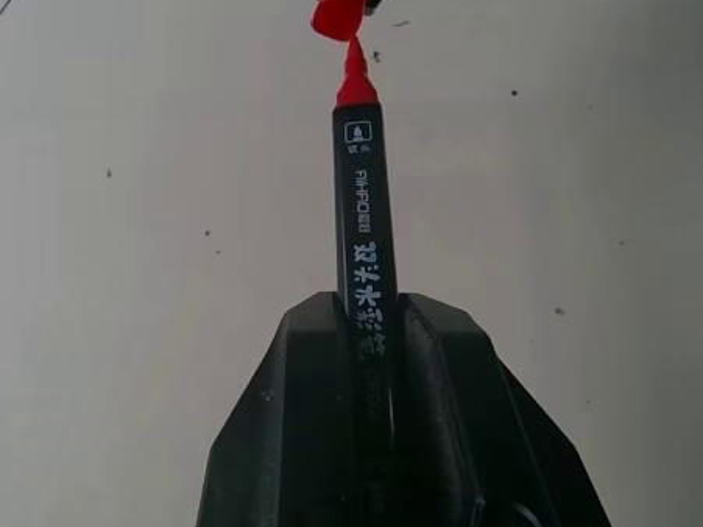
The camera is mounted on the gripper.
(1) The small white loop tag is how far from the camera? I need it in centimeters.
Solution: Not in this picture.
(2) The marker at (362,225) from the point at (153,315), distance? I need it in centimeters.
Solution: 7.7
